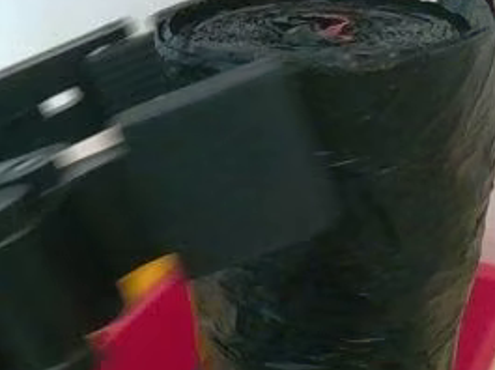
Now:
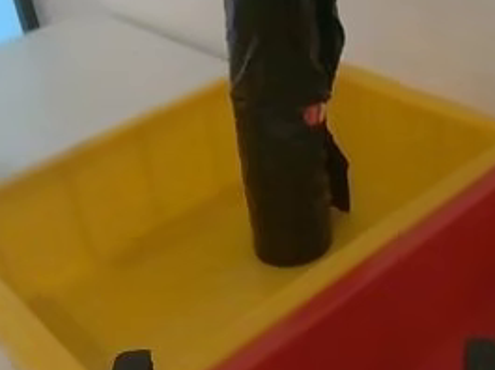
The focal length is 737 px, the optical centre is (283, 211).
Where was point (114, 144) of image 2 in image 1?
out of view
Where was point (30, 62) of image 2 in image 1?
out of view
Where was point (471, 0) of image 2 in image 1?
hidden
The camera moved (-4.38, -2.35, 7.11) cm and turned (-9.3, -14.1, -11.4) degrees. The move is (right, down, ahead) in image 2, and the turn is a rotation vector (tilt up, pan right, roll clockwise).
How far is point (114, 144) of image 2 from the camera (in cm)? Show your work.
In image 1: out of view, so can't triangulate
Depth ≈ 38.6 cm
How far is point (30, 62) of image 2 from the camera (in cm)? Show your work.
In image 1: out of view, so can't triangulate
Depth ≈ 64.1 cm
